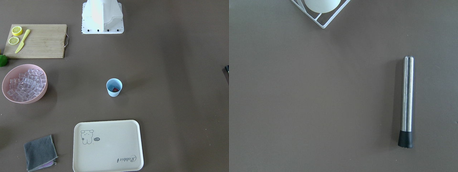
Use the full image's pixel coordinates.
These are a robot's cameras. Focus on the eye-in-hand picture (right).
- What is the longest measurement of the steel muddler at column 406, row 100?
- 210 millimetres
- Depth reading at the steel muddler at column 406, row 100?
- 381 millimetres
